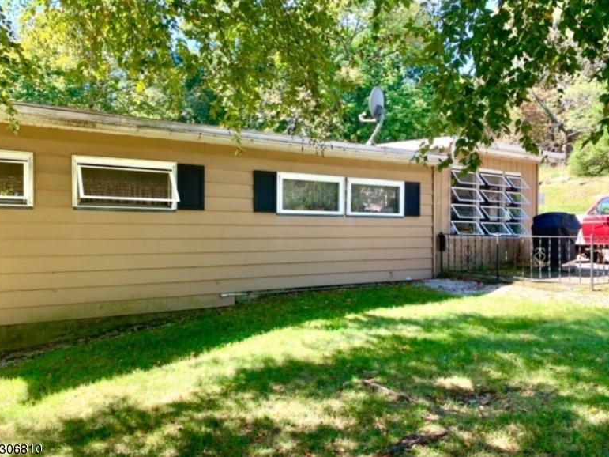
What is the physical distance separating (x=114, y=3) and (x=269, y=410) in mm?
3781

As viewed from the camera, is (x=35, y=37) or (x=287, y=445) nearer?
(x=287, y=445)

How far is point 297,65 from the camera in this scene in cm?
404

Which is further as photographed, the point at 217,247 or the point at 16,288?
the point at 217,247

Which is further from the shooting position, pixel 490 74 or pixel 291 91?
pixel 291 91

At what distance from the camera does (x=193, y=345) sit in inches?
174

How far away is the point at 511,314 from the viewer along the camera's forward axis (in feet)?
17.3

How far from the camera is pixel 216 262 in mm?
6157

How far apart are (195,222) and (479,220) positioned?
6.06 metres

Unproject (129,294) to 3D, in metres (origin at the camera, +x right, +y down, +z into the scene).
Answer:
(-2.18, 0.82, 5.55)

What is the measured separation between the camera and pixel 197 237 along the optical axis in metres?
5.99

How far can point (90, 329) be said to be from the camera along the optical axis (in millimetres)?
5268

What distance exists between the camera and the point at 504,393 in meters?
3.02

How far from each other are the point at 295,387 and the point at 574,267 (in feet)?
28.6

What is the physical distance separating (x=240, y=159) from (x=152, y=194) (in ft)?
4.28

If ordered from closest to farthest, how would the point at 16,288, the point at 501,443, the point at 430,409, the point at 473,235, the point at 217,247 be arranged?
the point at 501,443
the point at 430,409
the point at 16,288
the point at 217,247
the point at 473,235

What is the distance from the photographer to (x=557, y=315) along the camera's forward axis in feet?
17.0

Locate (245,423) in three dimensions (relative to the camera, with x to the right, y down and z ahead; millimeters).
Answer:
(-356, 1170, 2672)

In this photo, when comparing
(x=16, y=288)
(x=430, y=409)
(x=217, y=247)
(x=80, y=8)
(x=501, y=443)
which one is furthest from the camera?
(x=217, y=247)

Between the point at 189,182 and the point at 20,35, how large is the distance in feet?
14.9

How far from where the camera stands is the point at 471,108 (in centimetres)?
272

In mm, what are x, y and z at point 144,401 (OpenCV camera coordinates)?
(-1103, 1193, 3073)

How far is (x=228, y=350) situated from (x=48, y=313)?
2.41 meters
